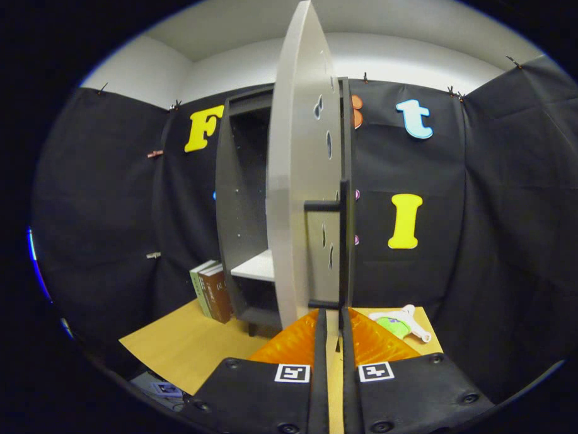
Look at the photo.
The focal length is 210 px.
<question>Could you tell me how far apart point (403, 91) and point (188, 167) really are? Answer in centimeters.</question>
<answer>approx 104.4 centimetres</answer>
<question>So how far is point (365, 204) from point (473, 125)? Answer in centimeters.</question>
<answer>The distance is about 68.2 centimetres.</answer>
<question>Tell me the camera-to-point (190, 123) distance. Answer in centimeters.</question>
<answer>Estimated at 88.8 centimetres.</answer>
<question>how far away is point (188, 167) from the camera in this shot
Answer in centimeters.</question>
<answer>90.4 centimetres or so.</answer>
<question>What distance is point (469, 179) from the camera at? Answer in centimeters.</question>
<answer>It's roughly 57.6 centimetres from the lens.</answer>
